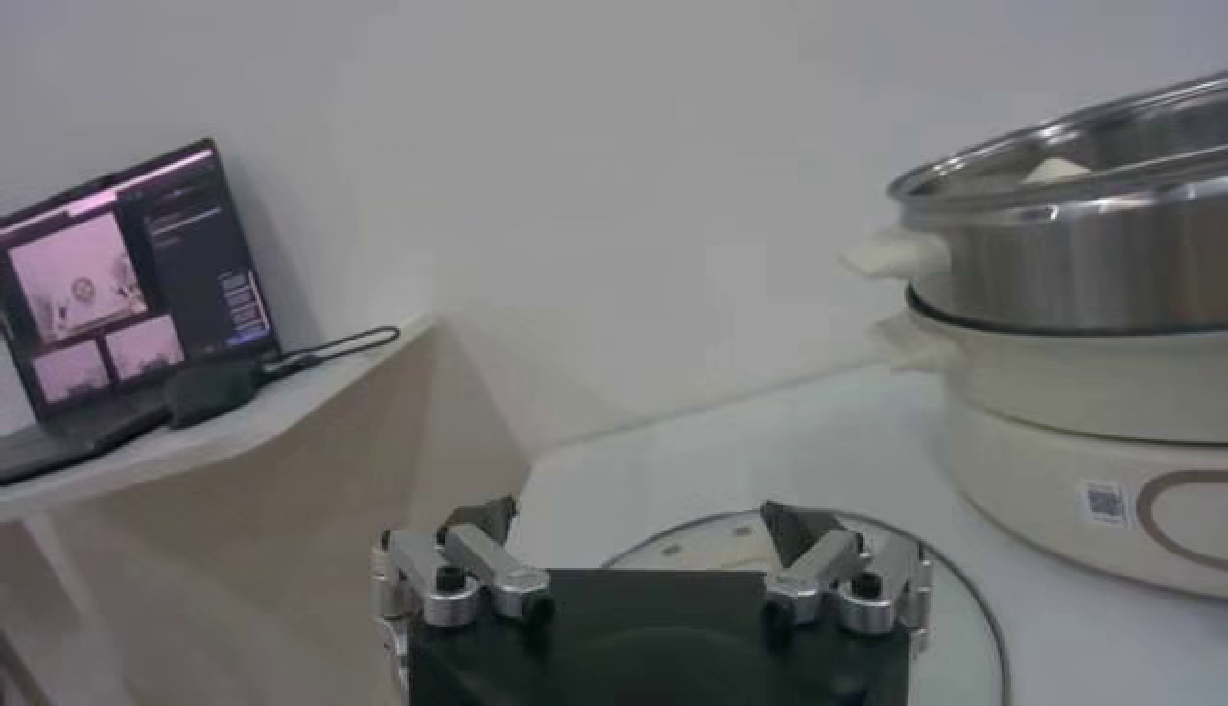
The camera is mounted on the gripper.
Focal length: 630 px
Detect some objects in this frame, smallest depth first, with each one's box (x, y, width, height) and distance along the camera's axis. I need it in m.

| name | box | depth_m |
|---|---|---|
| white electric steamer pot | [846, 75, 382, 522] | 0.292 |
| laptop | [0, 140, 278, 345] | 0.721 |

